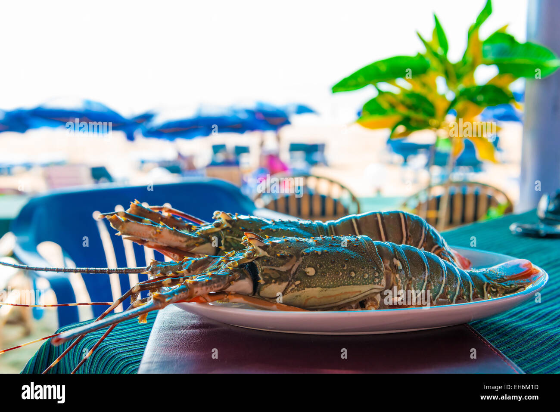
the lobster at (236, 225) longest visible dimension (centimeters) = 41
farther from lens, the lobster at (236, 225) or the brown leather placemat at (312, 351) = lobster
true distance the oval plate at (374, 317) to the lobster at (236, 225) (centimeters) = 21
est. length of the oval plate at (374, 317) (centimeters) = 31
